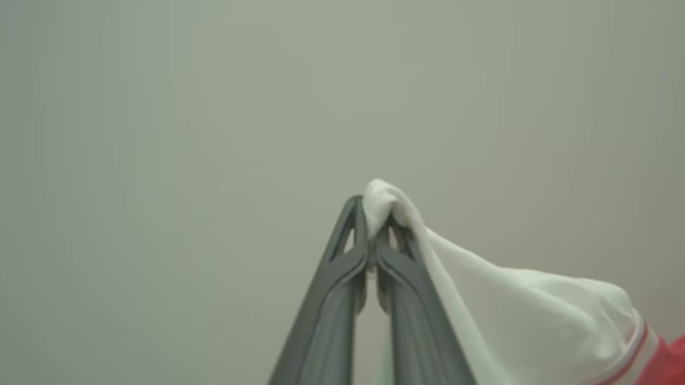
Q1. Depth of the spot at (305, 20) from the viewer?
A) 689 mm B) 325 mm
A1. B

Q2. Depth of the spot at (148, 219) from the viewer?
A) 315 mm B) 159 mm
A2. A

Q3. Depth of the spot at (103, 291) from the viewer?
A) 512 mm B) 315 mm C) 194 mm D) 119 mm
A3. B

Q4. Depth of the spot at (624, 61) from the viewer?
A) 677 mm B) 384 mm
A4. B

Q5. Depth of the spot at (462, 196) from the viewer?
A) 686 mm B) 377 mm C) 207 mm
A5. B

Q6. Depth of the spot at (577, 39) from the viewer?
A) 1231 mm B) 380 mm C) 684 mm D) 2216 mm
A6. B

